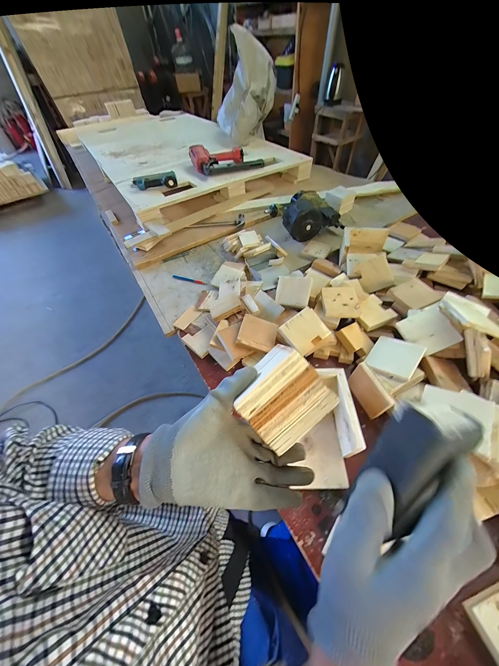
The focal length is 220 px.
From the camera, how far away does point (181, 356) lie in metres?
1.312

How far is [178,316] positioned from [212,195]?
70.9 cm

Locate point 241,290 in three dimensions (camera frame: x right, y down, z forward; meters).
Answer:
(-0.025, -0.126, 0.658)

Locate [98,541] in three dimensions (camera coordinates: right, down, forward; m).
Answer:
(-0.144, 0.198, 0.212)

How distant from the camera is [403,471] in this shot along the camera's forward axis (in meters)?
0.175

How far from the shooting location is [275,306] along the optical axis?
600 mm

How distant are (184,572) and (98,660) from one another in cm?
9.4

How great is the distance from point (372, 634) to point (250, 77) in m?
1.805

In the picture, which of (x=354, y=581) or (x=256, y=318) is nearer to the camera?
(x=354, y=581)

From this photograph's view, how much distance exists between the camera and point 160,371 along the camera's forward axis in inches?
51.91

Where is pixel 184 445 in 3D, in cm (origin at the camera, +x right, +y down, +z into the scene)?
(-6.5, 11.2, 22.2)

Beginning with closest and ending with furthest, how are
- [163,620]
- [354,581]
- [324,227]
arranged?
[354,581] → [163,620] → [324,227]

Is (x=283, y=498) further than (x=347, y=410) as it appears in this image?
No

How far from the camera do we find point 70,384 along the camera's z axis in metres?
1.230

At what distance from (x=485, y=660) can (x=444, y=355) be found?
17.08 inches

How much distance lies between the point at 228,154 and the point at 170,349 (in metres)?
1.055

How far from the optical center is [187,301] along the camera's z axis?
0.703 meters

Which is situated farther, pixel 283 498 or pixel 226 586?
pixel 226 586

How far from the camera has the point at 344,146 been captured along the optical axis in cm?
198.1

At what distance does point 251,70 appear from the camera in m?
1.127

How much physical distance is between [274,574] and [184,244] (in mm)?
974

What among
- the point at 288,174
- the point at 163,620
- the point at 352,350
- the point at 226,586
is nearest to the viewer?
the point at 163,620

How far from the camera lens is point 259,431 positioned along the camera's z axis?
0.227 meters
